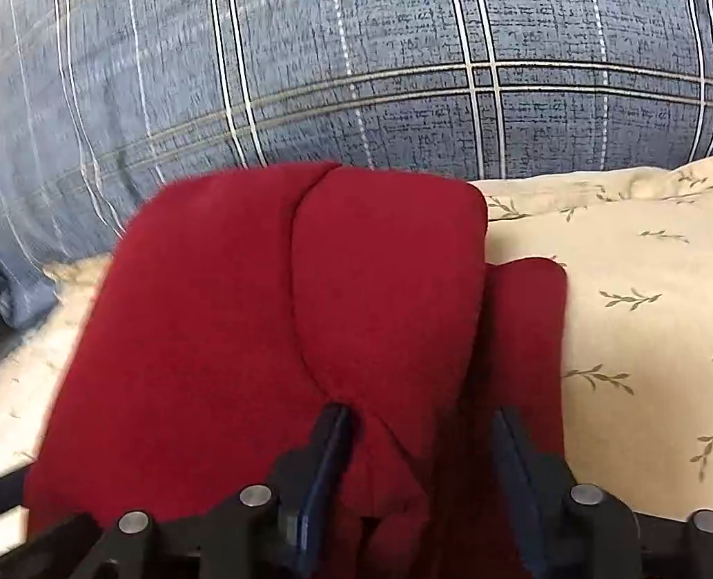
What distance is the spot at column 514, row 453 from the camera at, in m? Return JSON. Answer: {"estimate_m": 0.090}
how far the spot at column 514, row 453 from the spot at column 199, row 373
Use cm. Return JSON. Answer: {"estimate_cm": 10.3}
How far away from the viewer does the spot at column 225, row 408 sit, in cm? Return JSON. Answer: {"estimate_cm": 12.7}
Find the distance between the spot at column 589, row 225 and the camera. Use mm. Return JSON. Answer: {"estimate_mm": 200}
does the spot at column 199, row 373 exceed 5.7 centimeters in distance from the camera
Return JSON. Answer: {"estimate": true}
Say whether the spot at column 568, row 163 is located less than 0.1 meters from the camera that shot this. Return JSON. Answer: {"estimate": false}
